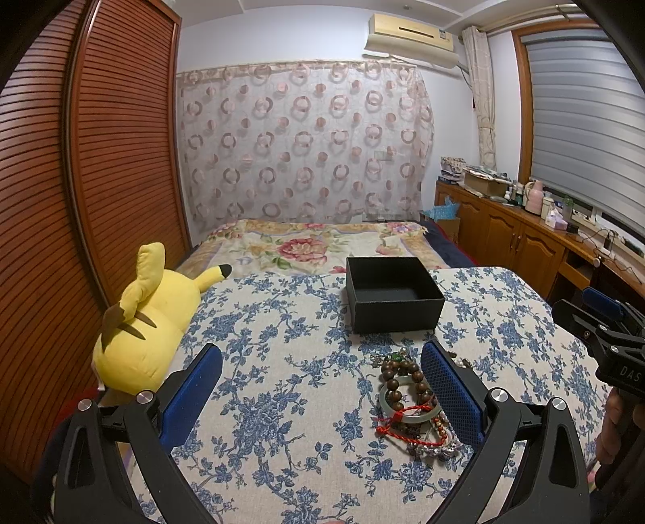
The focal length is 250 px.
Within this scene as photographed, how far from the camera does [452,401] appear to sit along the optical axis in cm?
7.4

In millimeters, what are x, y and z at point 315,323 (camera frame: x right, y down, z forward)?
(-10, 73, 363)

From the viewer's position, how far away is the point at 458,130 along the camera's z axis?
1.87 metres

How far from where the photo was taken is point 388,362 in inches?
11.07

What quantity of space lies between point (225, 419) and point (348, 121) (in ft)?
7.28

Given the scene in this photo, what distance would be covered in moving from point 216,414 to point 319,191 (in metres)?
2.11

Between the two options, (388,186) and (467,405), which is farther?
(388,186)

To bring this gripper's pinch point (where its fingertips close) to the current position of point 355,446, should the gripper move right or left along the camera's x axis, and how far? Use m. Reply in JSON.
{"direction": "right", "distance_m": 0.033}

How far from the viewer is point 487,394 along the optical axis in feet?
0.20

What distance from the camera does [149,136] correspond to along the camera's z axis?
30.58 inches

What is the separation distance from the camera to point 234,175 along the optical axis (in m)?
1.98

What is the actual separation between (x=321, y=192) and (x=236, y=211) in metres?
0.79

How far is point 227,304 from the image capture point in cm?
40.1

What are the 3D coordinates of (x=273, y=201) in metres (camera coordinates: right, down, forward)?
(-0.442, -0.652, 2.135)

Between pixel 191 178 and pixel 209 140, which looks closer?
pixel 209 140

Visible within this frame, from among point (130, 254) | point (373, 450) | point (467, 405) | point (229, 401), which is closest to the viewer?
point (467, 405)

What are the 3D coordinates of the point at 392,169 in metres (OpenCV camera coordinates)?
(0.633, -0.949, 2.055)

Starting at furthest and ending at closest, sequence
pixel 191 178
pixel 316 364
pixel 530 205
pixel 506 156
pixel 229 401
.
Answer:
1. pixel 191 178
2. pixel 506 156
3. pixel 530 205
4. pixel 316 364
5. pixel 229 401

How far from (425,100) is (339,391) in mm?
2450

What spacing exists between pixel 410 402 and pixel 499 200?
183.6cm

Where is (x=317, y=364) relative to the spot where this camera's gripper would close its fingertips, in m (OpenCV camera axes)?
(-0.005, 0.077, 0.165)

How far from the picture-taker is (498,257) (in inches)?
55.70

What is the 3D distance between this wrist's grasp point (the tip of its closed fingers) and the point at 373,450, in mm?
158

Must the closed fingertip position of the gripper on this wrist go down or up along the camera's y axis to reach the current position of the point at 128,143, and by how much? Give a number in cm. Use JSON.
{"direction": "up", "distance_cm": 54.3}

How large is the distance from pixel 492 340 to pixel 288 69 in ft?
7.54

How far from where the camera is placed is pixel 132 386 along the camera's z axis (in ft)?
1.22

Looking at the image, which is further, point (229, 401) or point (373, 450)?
point (229, 401)
